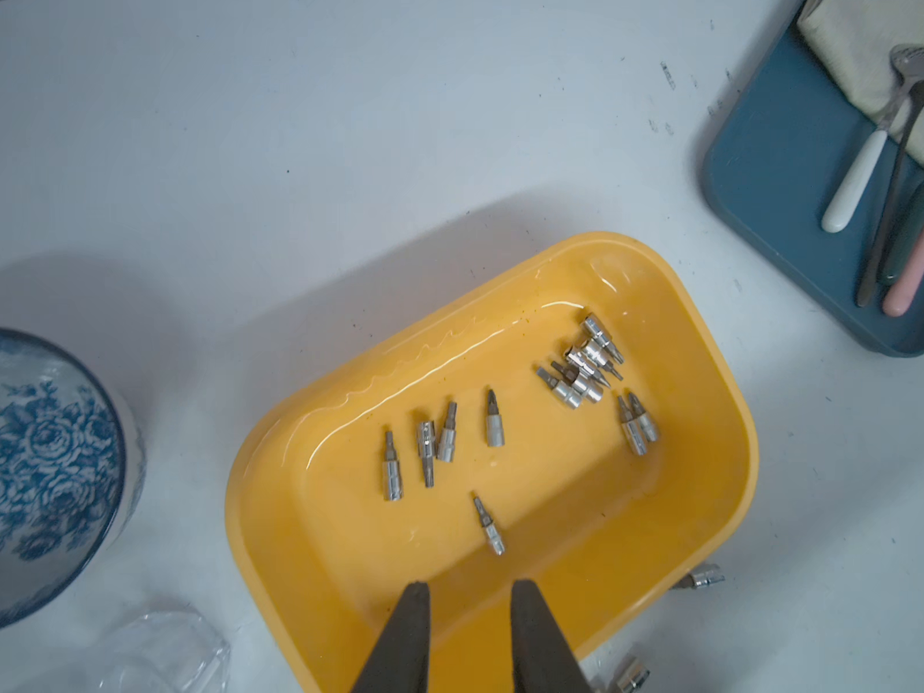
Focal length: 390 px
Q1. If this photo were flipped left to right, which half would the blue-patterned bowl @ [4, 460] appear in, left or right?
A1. right

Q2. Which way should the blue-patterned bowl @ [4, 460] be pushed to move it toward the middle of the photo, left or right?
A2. right

